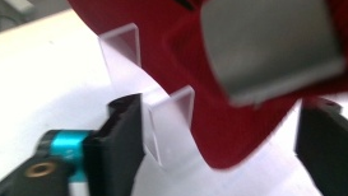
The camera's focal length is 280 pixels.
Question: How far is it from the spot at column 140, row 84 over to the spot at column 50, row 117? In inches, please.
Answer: The distance is about 2.9 inches.

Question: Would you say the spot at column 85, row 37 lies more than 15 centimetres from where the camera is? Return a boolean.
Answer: true

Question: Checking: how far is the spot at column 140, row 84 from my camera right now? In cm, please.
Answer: 23.4 centimetres from the camera.

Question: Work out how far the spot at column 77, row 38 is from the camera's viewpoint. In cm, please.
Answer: Its depth is about 27.5 centimetres.

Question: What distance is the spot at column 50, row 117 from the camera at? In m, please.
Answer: 0.218 metres from the camera.

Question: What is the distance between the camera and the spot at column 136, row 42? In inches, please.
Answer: Somewhere near 7.1 inches.

